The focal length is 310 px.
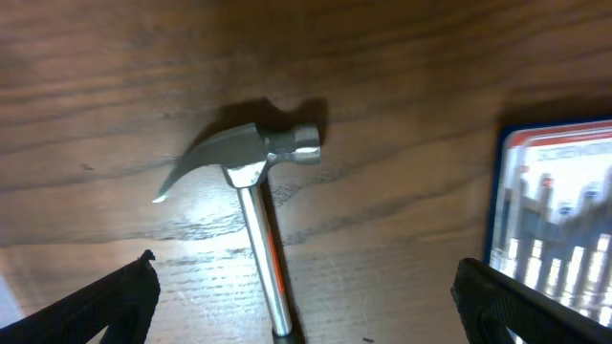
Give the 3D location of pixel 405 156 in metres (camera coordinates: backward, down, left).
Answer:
(-0.130, -0.006, -0.043)

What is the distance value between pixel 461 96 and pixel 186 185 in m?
0.119

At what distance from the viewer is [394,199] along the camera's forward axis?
0.451 ft

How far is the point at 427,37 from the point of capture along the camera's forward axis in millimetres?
115

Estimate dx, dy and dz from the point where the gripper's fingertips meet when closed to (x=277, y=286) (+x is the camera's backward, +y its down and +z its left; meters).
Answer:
(-0.050, 0.019, 0.012)

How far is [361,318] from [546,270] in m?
0.090

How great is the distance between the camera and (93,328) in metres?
0.070

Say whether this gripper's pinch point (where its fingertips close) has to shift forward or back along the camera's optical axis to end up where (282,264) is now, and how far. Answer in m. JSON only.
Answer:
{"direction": "forward", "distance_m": 0.054}

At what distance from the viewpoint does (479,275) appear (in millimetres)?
81

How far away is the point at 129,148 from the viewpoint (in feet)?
0.418

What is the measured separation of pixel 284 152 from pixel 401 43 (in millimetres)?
60

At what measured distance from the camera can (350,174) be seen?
0.133 meters

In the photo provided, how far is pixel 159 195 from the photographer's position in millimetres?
135

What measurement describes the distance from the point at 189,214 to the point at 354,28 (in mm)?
103

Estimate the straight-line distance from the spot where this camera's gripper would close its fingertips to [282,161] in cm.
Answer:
4.5

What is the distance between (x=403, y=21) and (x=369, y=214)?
3.13 inches

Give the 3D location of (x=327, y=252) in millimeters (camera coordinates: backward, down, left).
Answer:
(-147, 39, -11)

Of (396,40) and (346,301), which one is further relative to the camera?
(346,301)

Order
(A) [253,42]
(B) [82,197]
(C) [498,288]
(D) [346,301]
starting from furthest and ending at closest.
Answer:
(D) [346,301] > (B) [82,197] > (A) [253,42] > (C) [498,288]

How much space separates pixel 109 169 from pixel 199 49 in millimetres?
64

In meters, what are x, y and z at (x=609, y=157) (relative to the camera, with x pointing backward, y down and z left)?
(-0.128, -0.006, -0.127)

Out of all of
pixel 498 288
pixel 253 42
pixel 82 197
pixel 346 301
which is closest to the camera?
pixel 498 288

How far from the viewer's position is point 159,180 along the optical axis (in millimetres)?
132

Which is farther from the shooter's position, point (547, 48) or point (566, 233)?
point (566, 233)

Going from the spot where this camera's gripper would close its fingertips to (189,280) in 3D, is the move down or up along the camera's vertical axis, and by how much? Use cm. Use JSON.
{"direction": "down", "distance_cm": 1.9}

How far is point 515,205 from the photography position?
0.134 metres

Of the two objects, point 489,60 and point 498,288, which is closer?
point 498,288
